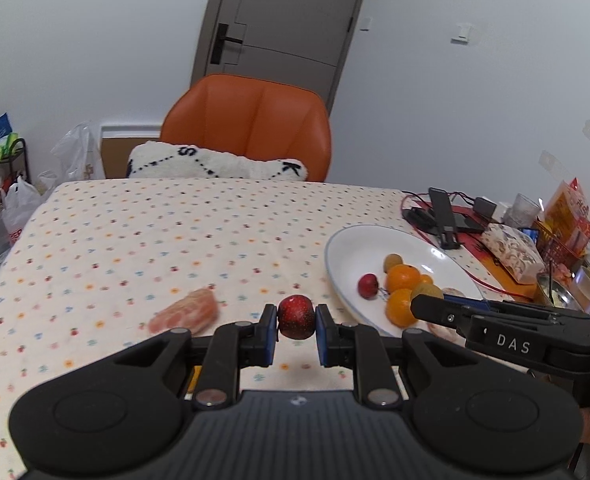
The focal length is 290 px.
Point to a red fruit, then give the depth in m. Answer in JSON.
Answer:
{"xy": [295, 322], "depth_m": 0.148}

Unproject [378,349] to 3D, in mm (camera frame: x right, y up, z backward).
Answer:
(26, -34, -85)

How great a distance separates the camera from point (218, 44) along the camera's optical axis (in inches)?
50.84

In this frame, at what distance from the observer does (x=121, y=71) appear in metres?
1.168

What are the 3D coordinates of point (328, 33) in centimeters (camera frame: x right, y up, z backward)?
(19.9, 125.1, -145.2)

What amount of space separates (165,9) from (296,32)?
2.493ft

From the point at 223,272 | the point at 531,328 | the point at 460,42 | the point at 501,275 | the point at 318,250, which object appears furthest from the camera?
the point at 460,42

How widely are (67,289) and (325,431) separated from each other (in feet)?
0.937

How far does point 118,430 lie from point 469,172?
1191mm

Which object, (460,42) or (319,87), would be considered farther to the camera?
(319,87)

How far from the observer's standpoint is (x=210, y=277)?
29.3 cm

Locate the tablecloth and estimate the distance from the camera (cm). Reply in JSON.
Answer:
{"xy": [144, 234], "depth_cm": 32.2}

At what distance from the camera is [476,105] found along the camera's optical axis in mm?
880

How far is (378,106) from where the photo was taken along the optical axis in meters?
1.382

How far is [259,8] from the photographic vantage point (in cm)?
123.3

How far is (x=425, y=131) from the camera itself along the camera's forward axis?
3.709 feet

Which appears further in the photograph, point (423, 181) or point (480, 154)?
point (423, 181)

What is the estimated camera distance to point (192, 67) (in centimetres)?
132.6

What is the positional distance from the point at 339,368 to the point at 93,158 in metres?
1.543
